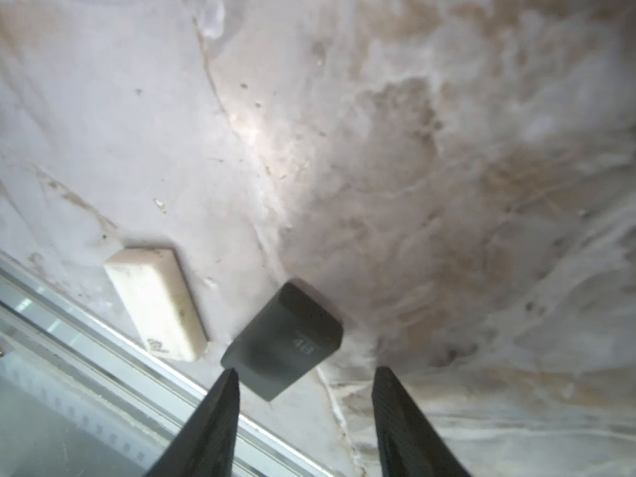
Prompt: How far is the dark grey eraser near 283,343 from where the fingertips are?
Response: 15 mm

